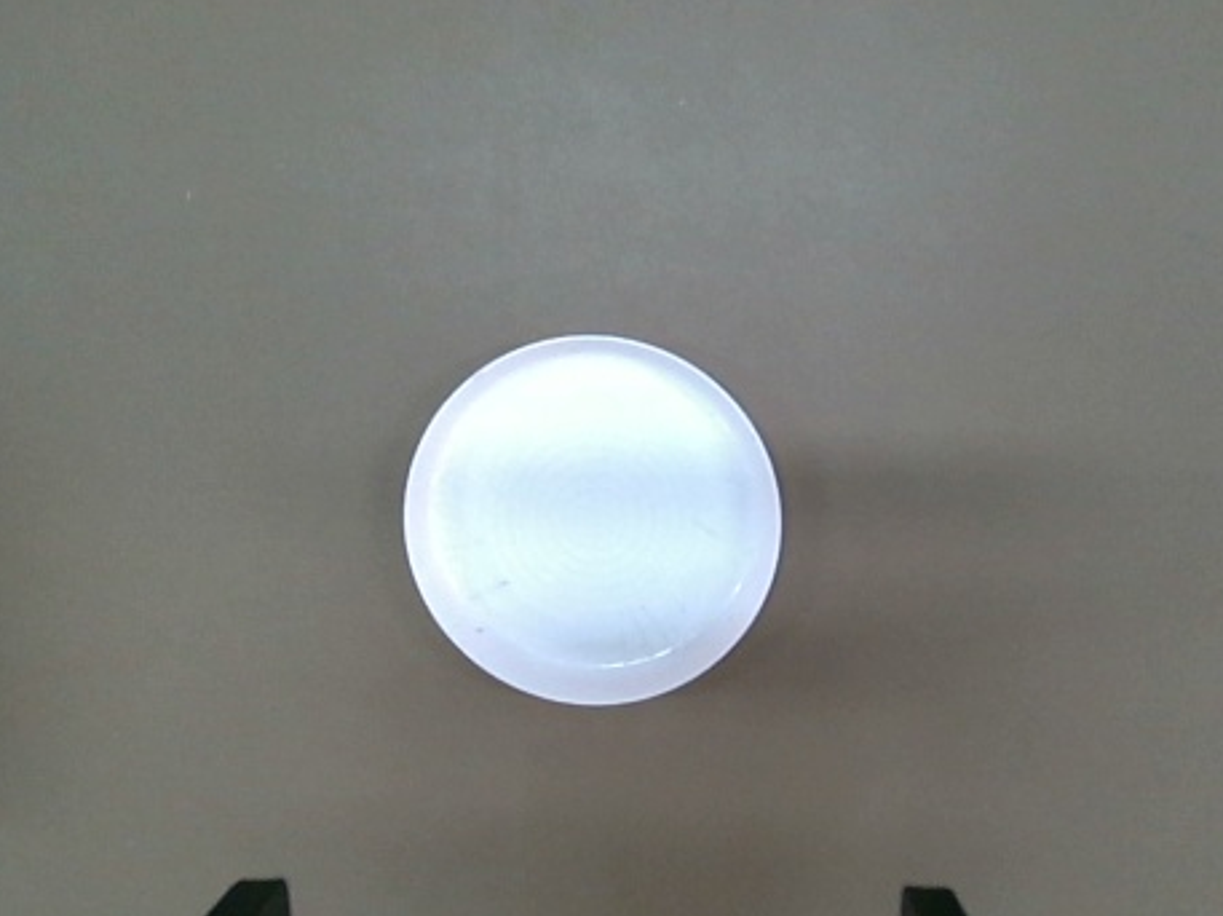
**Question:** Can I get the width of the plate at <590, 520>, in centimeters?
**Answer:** ~18.6 centimetres

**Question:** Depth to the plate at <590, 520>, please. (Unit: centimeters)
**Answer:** ~52.2 centimetres

